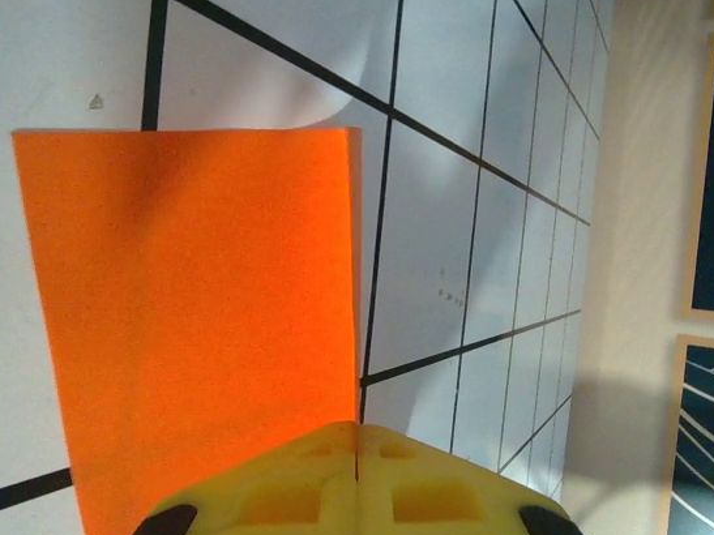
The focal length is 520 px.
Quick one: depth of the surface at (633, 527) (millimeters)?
626 mm, roughly.
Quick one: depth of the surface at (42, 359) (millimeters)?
91 mm, roughly.
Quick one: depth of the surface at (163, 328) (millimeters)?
111 mm, roughly.
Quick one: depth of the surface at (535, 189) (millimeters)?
379 mm, roughly.
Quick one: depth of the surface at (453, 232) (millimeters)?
251 mm, roughly.
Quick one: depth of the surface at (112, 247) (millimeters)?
99 mm, roughly.
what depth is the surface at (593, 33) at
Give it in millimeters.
It's roughly 511 mm from the lens.
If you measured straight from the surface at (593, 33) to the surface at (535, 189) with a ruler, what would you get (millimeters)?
~242 mm
